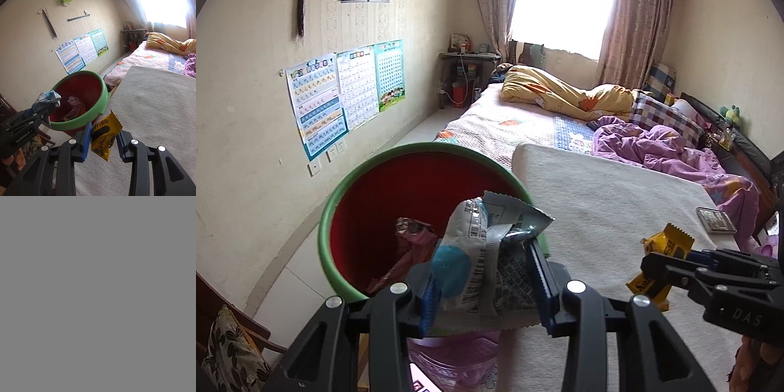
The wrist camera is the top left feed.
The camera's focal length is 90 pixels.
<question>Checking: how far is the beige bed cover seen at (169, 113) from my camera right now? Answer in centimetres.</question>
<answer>Maybe 17.9 cm.</answer>
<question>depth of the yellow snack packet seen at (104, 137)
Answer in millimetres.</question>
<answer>Looks like 94 mm.</answer>
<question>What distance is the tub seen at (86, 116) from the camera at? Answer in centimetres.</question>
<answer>21.5 cm, roughly.</answer>
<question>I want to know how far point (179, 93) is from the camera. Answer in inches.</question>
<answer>Depth: 7.9 in.</answer>
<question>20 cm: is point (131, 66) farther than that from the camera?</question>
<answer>Yes</answer>
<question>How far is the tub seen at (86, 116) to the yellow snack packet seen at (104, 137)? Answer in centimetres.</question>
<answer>Best guess: 12.5 cm.</answer>
